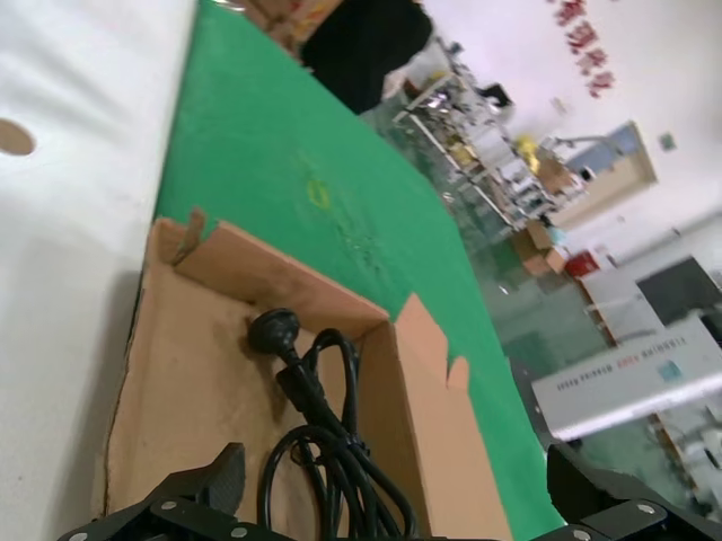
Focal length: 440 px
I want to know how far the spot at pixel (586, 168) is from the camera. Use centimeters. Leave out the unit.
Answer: 547.6
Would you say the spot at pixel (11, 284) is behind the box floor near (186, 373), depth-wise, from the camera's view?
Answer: No.
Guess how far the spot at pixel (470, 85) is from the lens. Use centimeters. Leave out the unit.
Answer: 420.7
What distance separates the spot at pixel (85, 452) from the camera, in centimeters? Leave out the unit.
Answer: 20.8
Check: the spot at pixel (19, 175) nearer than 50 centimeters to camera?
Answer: Yes.
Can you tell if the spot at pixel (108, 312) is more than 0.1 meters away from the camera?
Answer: Yes.
